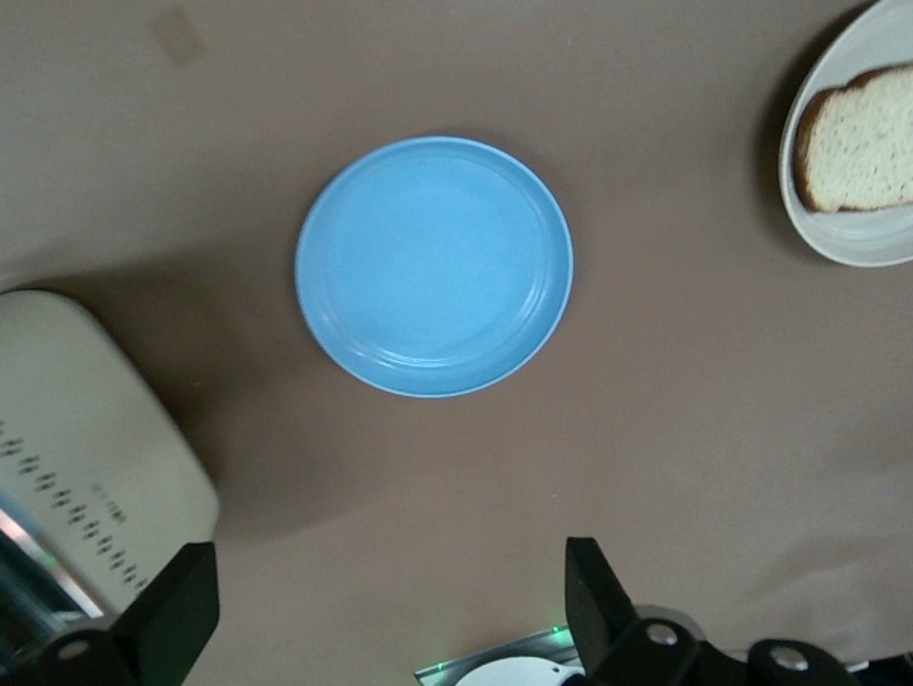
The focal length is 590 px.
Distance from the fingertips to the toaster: 26.6 centimetres.
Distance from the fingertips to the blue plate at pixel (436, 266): 29.4 centimetres.
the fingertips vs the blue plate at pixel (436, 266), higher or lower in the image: Lower.
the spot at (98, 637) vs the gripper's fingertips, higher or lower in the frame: Lower.
